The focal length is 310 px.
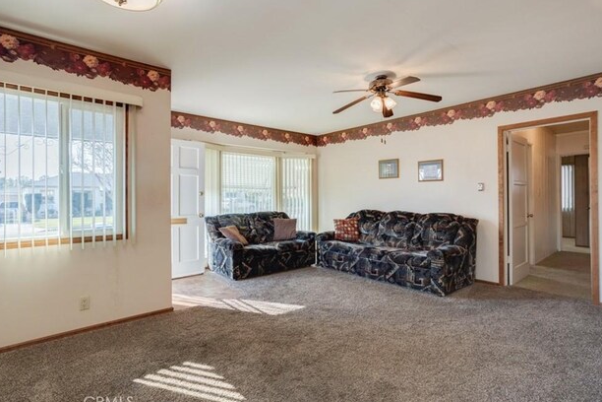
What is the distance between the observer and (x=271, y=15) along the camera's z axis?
2271 millimetres

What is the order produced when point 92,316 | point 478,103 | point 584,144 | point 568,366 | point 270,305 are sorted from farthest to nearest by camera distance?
1. point 584,144
2. point 478,103
3. point 270,305
4. point 92,316
5. point 568,366

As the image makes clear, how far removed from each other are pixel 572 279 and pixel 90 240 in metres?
5.99

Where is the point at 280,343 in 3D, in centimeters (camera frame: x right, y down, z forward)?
(-16, 116, 256)

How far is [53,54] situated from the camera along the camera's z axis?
2.63m

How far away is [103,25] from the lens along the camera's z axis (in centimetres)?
238

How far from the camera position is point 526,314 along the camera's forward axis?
3127 millimetres

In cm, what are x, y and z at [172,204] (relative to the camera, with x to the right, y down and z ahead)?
(-189, 5, 463)

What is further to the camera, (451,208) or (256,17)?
(451,208)

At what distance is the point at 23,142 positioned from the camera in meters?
2.44

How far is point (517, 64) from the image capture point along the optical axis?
10.2 feet

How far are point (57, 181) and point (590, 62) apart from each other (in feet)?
16.5

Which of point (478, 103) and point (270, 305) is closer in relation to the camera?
point (270, 305)

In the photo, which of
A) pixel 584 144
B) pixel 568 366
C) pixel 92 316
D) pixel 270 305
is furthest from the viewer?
pixel 584 144

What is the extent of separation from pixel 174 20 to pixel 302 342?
267cm

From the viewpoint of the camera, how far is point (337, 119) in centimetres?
530

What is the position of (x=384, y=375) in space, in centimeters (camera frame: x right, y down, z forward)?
(55, 116, 209)

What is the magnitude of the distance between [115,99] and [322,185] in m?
4.39

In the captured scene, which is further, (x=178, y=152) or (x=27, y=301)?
(x=178, y=152)

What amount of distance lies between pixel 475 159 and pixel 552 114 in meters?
0.97

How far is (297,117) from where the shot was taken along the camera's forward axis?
5177 mm

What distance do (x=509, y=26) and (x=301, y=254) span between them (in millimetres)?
3913

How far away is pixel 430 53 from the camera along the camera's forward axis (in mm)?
2867
